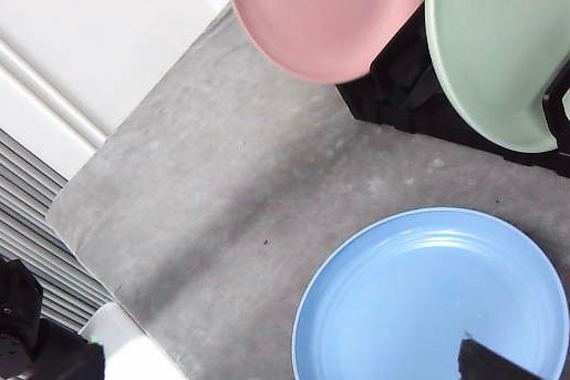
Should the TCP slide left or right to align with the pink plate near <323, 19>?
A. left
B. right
B.
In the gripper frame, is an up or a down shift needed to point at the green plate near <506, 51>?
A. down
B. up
B.
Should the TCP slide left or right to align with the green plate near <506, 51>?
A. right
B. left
A.
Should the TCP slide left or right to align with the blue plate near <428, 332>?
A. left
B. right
B.
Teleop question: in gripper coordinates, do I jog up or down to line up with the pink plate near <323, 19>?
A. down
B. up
B.
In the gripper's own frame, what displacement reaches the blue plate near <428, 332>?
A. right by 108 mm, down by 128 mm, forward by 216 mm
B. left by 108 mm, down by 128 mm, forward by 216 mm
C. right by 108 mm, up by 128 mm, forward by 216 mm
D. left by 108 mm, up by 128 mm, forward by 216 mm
A.
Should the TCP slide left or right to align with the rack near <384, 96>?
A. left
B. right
B.
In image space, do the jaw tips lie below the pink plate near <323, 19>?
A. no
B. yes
B.
